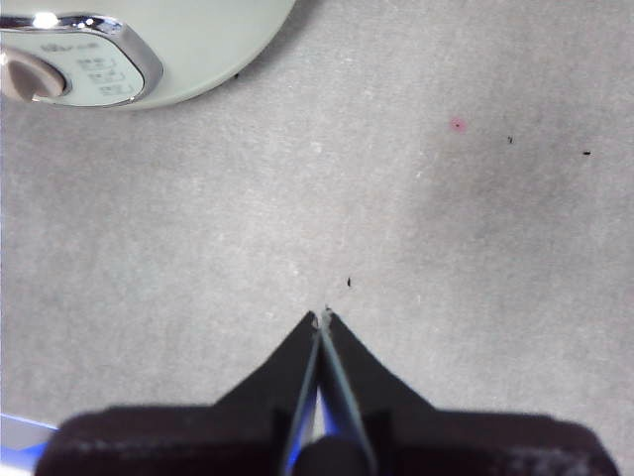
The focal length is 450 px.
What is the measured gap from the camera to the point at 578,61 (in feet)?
1.043

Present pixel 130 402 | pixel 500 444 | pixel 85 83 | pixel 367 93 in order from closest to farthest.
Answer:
pixel 500 444 < pixel 85 83 < pixel 130 402 < pixel 367 93

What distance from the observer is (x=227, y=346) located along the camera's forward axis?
292 mm

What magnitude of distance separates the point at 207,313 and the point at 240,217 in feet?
0.222

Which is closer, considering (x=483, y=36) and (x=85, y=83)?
(x=85, y=83)

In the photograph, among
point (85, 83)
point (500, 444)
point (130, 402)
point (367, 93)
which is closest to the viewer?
point (500, 444)

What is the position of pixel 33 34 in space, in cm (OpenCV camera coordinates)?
(-12.9, -9.0, 19.7)

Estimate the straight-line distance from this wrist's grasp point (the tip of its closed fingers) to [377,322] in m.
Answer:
0.166

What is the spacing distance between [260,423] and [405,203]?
261 mm

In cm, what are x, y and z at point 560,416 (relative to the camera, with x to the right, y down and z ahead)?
(14.9, 11.4, 28.4)

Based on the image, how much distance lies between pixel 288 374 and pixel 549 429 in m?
0.049

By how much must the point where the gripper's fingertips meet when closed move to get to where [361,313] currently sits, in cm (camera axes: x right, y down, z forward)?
(2.4, 2.5, 16.1)

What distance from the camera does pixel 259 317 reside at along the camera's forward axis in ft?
0.966

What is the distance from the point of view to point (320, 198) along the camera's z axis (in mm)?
306

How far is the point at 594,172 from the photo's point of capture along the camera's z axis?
0.306 meters

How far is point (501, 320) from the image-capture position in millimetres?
293

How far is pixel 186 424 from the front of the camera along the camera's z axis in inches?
2.16

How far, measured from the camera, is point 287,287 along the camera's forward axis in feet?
0.976

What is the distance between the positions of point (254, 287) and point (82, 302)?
4.44 inches

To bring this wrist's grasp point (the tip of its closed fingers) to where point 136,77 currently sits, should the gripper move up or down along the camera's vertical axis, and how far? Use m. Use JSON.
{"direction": "up", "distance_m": 0.109}

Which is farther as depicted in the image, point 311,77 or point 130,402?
point 311,77

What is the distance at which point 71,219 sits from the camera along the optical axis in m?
0.304

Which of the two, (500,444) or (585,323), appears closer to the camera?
(500,444)

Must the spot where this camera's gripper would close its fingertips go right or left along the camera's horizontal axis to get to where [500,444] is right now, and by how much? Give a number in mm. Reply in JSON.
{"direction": "right", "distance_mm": 21}

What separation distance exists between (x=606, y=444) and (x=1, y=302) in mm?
401

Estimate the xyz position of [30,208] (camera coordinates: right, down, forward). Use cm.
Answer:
(-20.1, -1.9, 30.6)

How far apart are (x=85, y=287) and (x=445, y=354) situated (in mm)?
240
